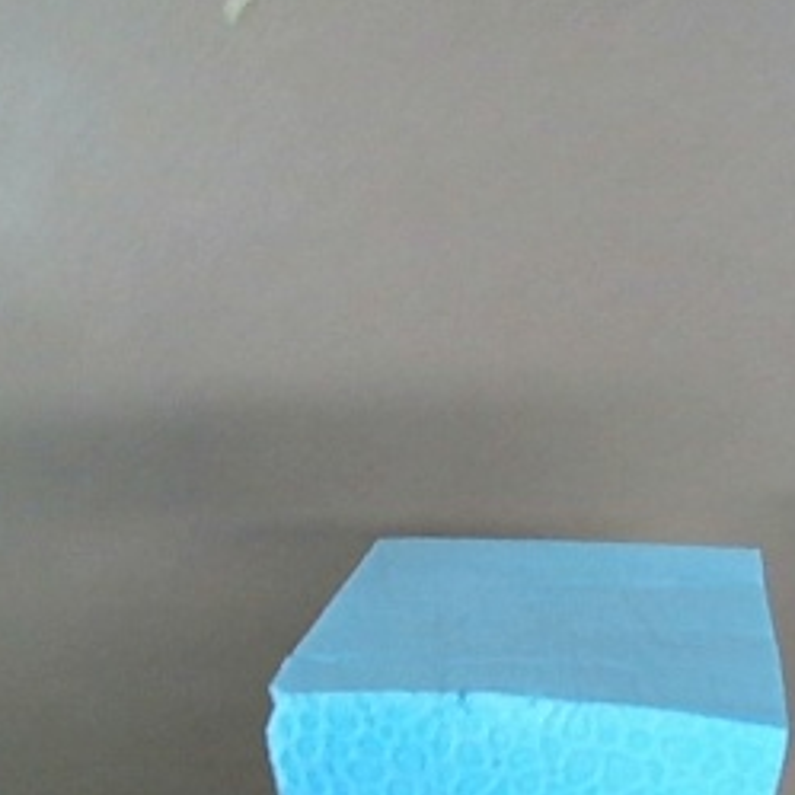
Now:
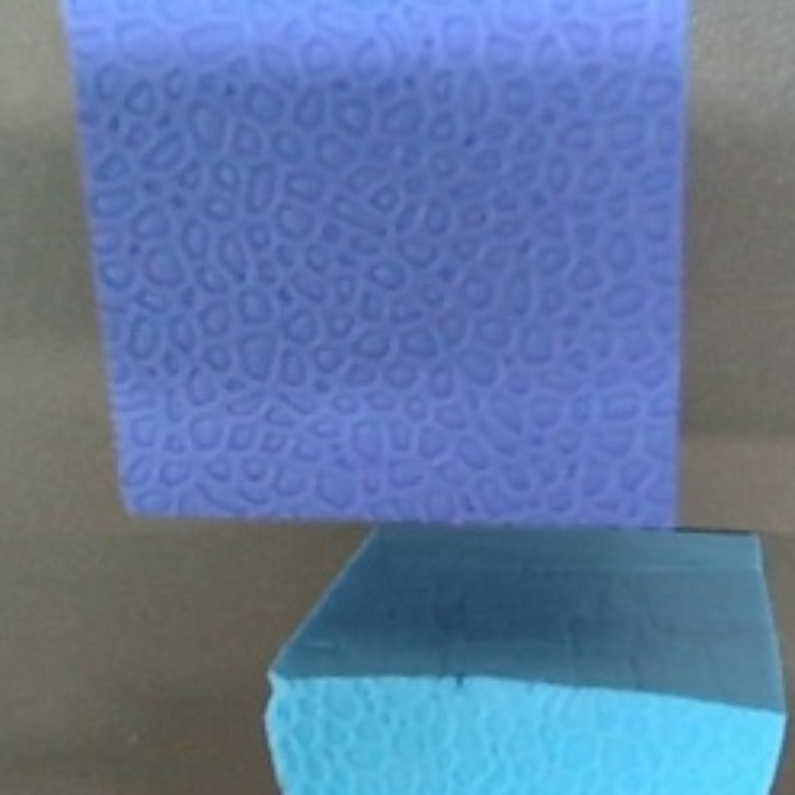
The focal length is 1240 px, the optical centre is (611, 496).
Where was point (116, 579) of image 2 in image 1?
out of view
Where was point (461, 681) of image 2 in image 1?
moved
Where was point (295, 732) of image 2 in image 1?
moved
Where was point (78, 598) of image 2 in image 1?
out of view
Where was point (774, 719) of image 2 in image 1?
moved
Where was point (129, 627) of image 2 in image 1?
out of view
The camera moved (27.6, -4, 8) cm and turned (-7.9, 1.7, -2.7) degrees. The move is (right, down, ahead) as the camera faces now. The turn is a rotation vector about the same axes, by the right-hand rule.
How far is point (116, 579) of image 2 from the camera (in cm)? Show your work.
Same point in image 1: out of view, so can't triangulate
Depth: about 20.7 cm
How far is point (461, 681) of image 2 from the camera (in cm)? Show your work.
Same point in image 1: it moved, so can't triangulate
Depth: about 13.0 cm
